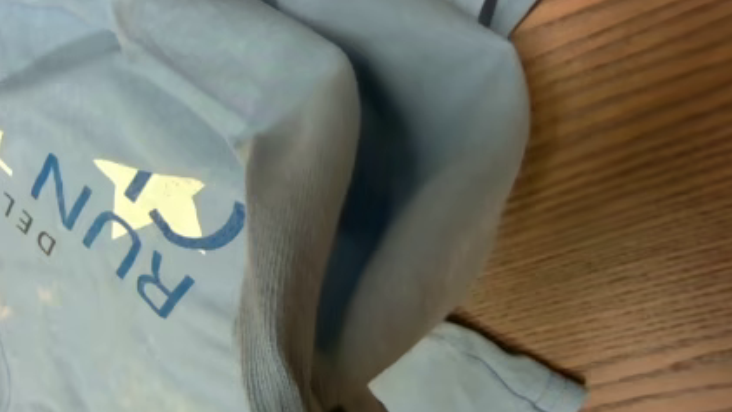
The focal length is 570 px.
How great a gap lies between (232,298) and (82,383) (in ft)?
0.44

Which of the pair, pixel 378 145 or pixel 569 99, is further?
pixel 378 145

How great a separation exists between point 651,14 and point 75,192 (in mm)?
270

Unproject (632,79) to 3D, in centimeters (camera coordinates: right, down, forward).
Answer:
(9.0, -4.3, 20.5)

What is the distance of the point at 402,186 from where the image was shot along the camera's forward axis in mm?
228

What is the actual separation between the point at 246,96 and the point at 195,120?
0.101ft

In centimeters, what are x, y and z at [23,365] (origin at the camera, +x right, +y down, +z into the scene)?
(-22.2, 10.4, 34.0)

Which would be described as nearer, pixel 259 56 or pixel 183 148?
pixel 259 56

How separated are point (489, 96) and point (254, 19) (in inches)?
3.85

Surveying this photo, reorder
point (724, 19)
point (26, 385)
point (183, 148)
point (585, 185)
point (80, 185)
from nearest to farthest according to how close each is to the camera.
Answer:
point (724, 19) → point (585, 185) → point (183, 148) → point (80, 185) → point (26, 385)

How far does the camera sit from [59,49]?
25.9 centimetres

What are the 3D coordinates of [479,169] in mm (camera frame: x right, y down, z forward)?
(41, -13, 217)

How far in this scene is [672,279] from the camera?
220 millimetres

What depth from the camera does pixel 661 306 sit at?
0.22 meters

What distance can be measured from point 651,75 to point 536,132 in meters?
0.04

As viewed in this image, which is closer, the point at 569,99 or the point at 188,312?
the point at 569,99

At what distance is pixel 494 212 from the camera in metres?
0.22

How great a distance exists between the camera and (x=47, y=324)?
323 mm

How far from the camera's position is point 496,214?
22.0cm

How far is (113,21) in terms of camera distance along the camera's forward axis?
0.24 meters

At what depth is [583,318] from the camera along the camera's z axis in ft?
0.76

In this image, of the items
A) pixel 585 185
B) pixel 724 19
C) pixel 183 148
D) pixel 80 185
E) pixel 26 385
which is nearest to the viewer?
pixel 724 19

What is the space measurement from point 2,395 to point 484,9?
0.38 m
